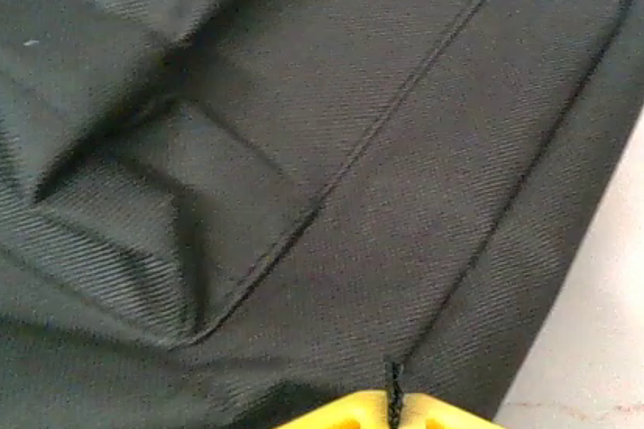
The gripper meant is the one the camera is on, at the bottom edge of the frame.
How far is it from the fingertips to the student bag at (x=283, y=144), in centimeters?
8.9
